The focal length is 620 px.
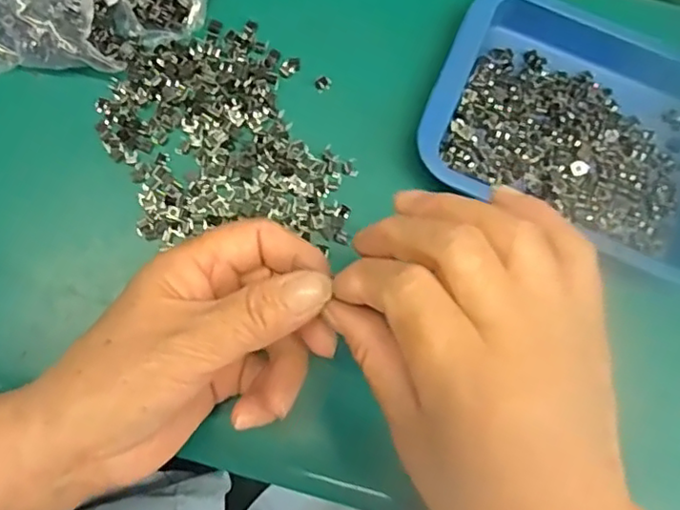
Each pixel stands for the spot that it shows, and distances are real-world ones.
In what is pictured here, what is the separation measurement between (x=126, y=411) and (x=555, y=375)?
13.8 centimetres

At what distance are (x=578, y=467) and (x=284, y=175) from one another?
181 millimetres

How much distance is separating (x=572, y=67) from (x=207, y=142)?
0.203 metres

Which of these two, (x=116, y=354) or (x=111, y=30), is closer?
(x=116, y=354)

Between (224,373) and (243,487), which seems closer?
(224,373)

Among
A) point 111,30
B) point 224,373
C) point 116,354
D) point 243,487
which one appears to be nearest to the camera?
point 116,354

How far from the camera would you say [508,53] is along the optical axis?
1.132 ft

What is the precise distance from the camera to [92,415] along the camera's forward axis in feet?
0.691

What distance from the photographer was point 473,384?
191 mm

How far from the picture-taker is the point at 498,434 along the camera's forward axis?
190mm

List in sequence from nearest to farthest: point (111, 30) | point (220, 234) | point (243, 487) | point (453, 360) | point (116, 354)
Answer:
point (453, 360) → point (116, 354) → point (220, 234) → point (111, 30) → point (243, 487)

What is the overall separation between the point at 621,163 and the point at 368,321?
19.3cm

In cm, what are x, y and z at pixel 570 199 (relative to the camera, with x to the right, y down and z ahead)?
(11.5, -2.9, 33.7)

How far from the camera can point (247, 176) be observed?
0.312m

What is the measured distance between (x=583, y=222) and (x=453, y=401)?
0.177m

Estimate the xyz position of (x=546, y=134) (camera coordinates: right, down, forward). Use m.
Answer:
(0.104, -0.063, 0.337)

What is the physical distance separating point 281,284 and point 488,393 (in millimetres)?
80

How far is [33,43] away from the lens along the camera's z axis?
0.950ft

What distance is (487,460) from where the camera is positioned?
0.193 m

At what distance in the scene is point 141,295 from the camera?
0.225 meters

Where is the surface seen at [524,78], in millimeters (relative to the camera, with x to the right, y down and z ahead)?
(96, -95, 342)

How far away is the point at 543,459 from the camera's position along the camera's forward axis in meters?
0.193

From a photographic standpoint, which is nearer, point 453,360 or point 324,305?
point 453,360
